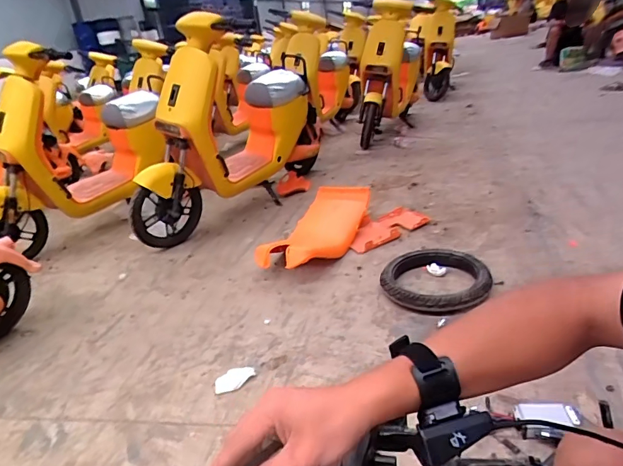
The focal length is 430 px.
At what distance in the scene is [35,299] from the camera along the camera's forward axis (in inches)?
71.75

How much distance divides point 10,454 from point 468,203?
2.014 meters

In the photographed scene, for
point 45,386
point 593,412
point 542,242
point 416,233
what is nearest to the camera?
point 593,412

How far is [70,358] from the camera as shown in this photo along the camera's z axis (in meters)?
1.443

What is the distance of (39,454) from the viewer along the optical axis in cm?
108.8

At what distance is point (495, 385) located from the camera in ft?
1.272

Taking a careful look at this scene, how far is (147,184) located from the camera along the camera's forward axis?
191.7 centimetres

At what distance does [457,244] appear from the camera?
1.786 m

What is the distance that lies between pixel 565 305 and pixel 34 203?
2577 mm

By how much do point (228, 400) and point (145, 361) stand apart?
0.363 meters

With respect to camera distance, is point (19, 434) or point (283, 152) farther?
point (283, 152)

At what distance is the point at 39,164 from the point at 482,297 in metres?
2.069

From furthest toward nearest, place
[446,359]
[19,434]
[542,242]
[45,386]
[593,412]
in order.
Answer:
1. [542,242]
2. [45,386]
3. [19,434]
4. [593,412]
5. [446,359]

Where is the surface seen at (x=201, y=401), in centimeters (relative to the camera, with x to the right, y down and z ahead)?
(-30.1, 46.2, 118.1)

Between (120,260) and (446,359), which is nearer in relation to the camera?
(446,359)

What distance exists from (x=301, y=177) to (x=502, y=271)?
160.3 centimetres

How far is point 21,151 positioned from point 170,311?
1163mm

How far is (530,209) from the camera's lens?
2.032m

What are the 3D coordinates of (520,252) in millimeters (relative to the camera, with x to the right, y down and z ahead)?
(805, 77, 1663)

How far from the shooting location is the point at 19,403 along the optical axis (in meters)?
1.255

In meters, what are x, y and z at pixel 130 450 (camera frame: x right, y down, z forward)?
(-0.445, 0.534, 1.059)

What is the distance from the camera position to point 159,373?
1.301 metres

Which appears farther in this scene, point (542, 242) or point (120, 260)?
point (120, 260)
